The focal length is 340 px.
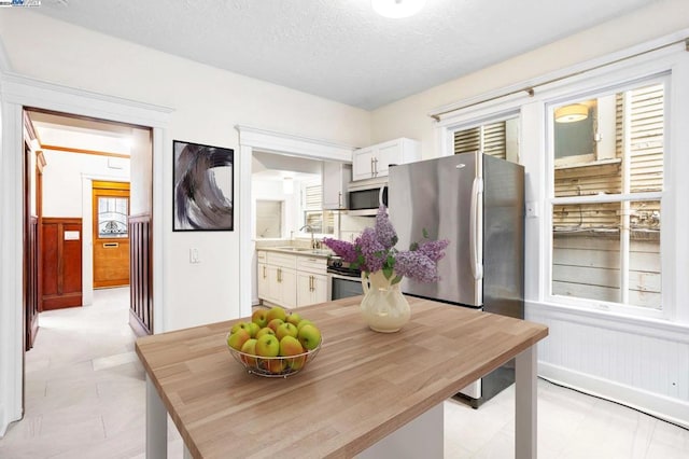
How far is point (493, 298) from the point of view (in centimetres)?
250

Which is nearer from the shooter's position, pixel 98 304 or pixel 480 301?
pixel 480 301

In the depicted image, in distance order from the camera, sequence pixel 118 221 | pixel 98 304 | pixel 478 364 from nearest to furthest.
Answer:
pixel 478 364 < pixel 98 304 < pixel 118 221

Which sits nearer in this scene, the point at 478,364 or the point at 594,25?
the point at 478,364

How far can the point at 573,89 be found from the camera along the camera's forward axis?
257 centimetres

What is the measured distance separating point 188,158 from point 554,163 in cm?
307

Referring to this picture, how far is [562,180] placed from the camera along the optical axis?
2.78 meters

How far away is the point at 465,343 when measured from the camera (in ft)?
3.87

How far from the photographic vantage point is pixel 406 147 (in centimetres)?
351

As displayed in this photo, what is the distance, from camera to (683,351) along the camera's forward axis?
2133 mm

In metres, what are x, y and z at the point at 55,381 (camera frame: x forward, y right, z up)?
(2.74, -2.35, -1.24)

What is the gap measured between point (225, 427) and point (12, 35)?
9.70 ft

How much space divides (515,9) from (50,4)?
3004 mm

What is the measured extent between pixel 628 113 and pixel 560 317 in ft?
5.24

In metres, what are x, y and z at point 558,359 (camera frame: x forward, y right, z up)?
(2.69, 1.70, -1.03)

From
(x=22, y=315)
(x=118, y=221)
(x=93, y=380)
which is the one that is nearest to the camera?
(x=22, y=315)

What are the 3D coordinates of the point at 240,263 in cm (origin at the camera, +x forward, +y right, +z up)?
(317, -97, -32)

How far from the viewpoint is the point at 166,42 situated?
262cm

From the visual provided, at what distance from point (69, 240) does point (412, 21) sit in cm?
579

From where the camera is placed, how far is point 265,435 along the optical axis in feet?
2.13

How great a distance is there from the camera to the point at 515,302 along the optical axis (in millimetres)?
2713

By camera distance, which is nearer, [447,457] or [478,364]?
[478,364]

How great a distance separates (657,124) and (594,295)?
50.9 inches
